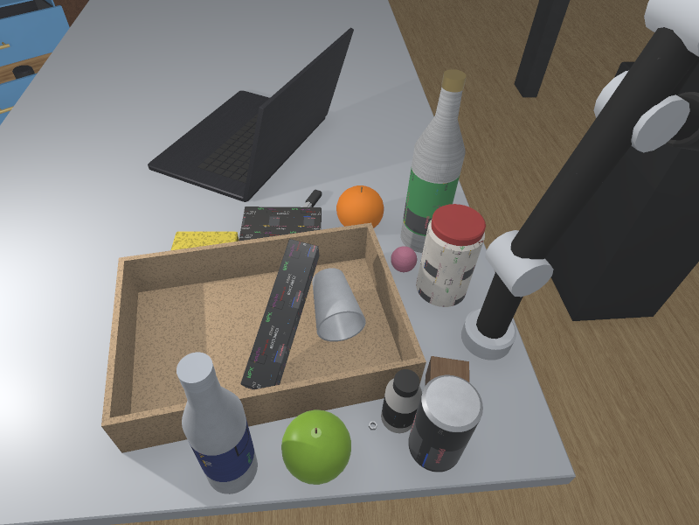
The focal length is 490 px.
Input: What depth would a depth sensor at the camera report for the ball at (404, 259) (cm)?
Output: 77.8
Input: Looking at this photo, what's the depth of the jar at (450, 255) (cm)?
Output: 67.2
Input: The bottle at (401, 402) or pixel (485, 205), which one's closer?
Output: bottle at (401, 402)
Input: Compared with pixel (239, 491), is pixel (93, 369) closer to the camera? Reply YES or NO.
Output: NO
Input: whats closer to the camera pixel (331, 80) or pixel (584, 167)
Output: pixel (584, 167)
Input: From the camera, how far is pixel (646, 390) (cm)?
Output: 163.1
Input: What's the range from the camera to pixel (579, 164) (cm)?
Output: 49.6
